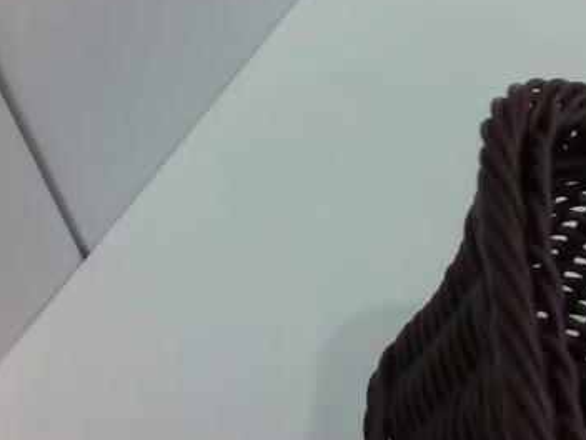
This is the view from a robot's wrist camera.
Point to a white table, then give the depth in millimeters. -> column 285, row 260, 503 mm
